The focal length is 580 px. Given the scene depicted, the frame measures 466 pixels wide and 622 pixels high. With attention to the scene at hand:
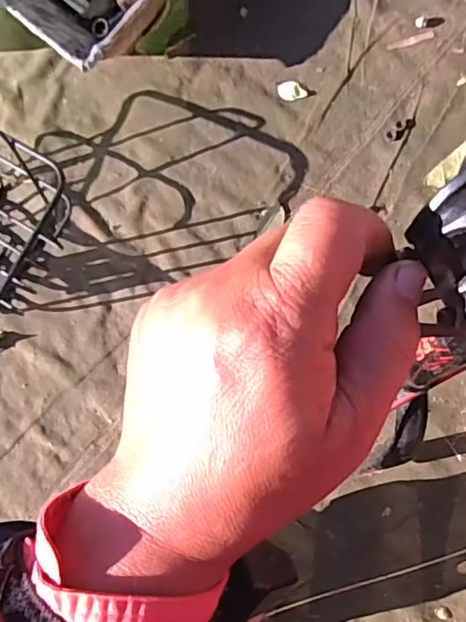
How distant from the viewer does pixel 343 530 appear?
0.717 meters

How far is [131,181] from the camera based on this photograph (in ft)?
2.912

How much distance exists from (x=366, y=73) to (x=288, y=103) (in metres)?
0.113

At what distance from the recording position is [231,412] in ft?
0.567

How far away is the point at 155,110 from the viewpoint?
2.957ft

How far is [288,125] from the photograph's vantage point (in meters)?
0.865

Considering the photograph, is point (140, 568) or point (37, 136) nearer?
point (140, 568)

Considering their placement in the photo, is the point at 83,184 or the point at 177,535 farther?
the point at 83,184

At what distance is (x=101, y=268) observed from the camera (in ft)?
2.876

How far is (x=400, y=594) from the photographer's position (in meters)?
0.673

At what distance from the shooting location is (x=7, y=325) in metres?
0.871

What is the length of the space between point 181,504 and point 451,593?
2.086ft

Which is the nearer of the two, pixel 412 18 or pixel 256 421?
pixel 256 421

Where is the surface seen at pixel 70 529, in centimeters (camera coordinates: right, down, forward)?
(-5.8, 7.9, 19.8)

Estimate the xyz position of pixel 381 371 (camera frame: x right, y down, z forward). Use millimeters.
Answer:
(49, 21, 186)

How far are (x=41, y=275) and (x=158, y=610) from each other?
0.756 m

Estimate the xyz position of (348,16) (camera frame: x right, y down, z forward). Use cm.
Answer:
(16.2, -39.2, 88.4)

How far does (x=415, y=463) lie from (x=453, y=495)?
6.3cm

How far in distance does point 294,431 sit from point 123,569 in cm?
7.4

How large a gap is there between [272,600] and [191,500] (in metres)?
0.614

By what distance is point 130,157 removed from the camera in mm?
892
